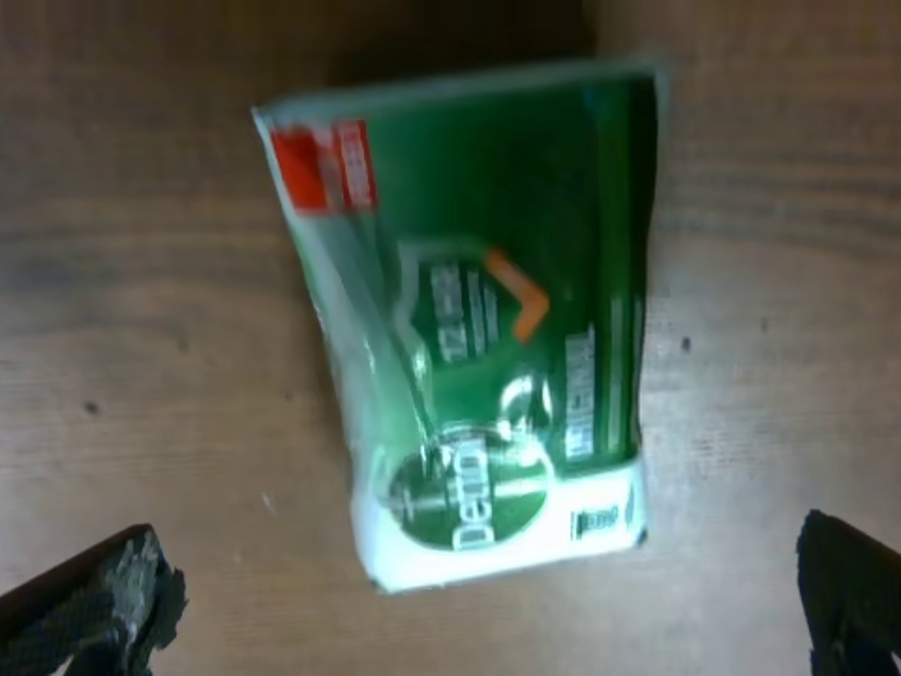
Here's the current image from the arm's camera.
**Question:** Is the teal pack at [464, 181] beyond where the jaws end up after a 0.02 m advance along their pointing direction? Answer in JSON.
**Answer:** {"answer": false}

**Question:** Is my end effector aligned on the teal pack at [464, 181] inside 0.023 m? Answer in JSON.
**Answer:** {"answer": false}

